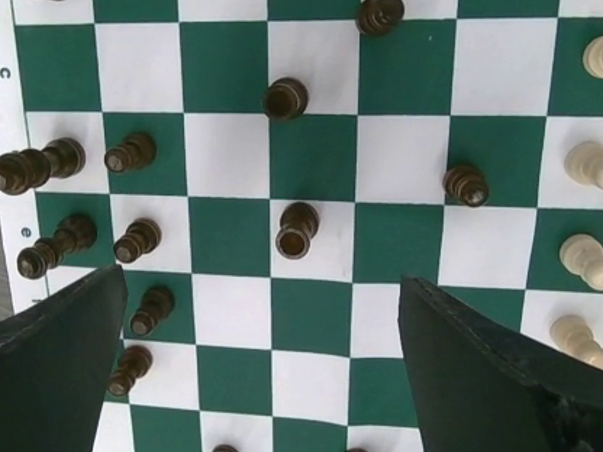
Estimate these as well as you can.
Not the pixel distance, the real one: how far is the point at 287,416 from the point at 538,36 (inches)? approx 7.9 inches
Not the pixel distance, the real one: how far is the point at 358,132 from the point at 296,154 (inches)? approx 1.1 inches
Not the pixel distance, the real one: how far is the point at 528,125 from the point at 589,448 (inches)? approx 7.3 inches
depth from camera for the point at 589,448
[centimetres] That's 6.5 centimetres.
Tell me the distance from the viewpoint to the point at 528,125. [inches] Roughly 9.0 inches from the viewpoint.
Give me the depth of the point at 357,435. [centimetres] Somewhere near 27.8 centimetres.
